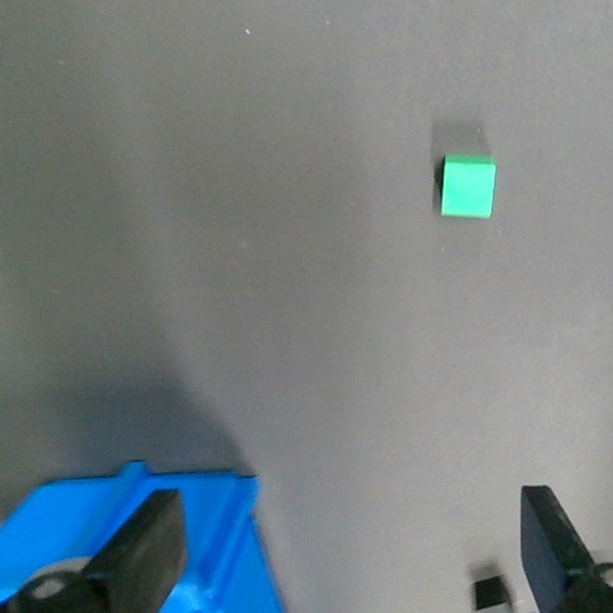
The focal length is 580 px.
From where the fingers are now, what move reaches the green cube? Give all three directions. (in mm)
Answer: right by 65 mm, up by 135 mm, forward by 262 mm
